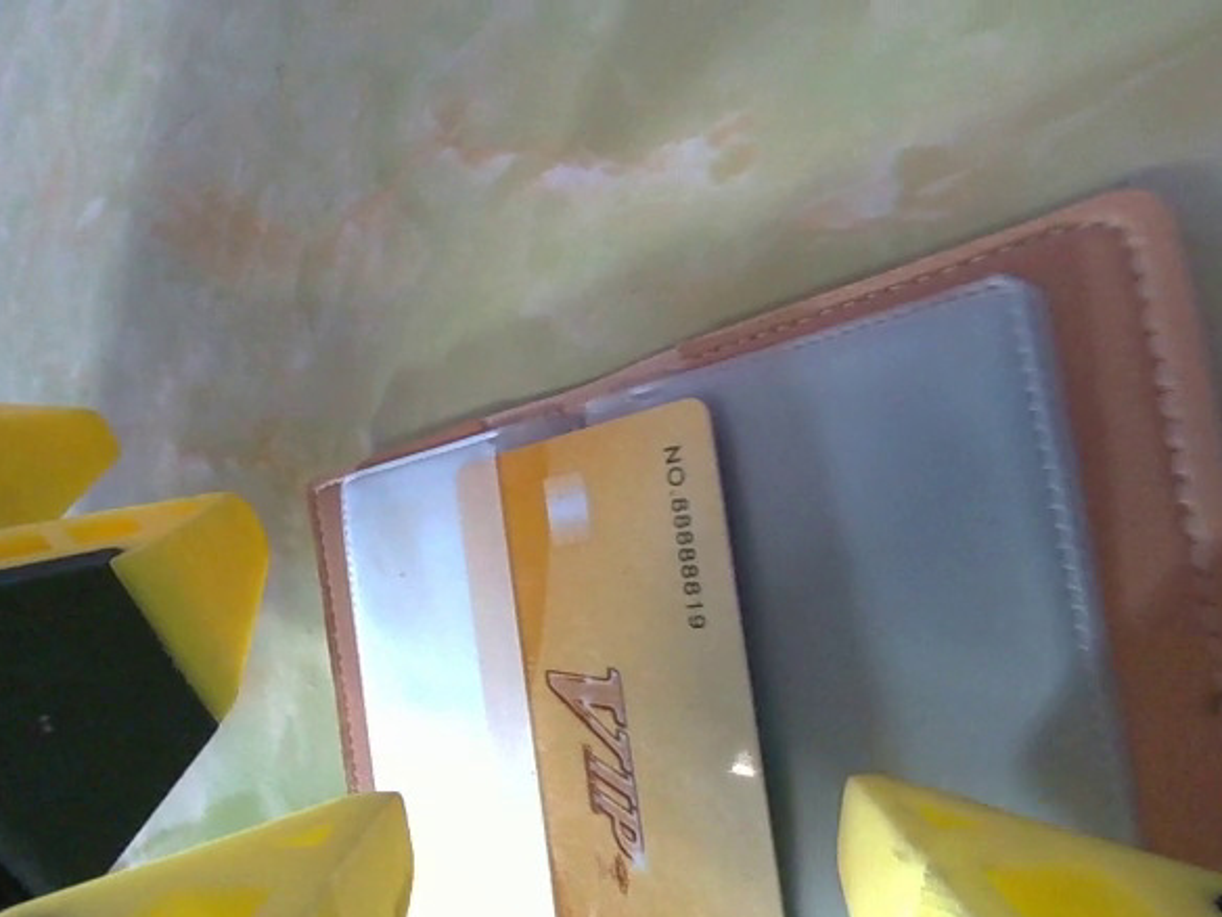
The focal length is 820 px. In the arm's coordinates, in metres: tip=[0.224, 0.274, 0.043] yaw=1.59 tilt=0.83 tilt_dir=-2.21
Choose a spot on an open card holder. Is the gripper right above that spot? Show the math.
Open card holder: pixel (1168, 398)
Where the gripper would land: (744, 770)
Error right in the picture ≈ 0.050 m
Error up in the picture ≈ 0.045 m
Picture right, in the arm's axes = (cos(yaw), sin(yaw)) = (cos(1.59), sin(1.59)) = (-0.019, 1.000)
Picture up, in the arm's axes = (-sin(yaw), cos(yaw)) = (-1.000, -0.019)
Move = error right × picture right + error up × picture up = 0.050 × (-0.019, 1.000) + 0.045 × (-1.000, -0.019) = (-0.046, 0.049) m
Target = tip + move = (0.224, 0.274) + (-0.046, 0.049) = (0.178, 0.323) m
Distance to move = √((-0.046)² + 0.049²) = 0.067 m
Lined up (within 0.02 m)? 0.067 ≥ 0.02, so no
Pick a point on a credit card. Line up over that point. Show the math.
Credit card: pixel (635, 712)
Where the gripper would land: (744, 770)
Error right in the picture ≈ -0.019 m
Error up in the picture ≈ 0.005 m
Picture right, in the arm's axes = (cos(yaw), sin(yaw)) = (cos(1.59), sin(1.59)) = (-0.019, 1.000)
Picture up, in the arm's axes = (-sin(yaw), cos(yaw)) = (-1.000, -0.019)
Move = error right × picture right + error up × picture up = -0.019 × (-0.019, 1.000) + 0.005 × (-1.000, -0.019) = (-0.005, -0.019) m
Target = tip + move = (0.224, 0.274) + (-0.005, -0.019) = (0.219, 0.255) m
Distance to move = √((-0.005)² + (-0.019)²) = 0.01965 m
Lined up already (within 0.02 m)? 0.01965 < 0.02, so yes
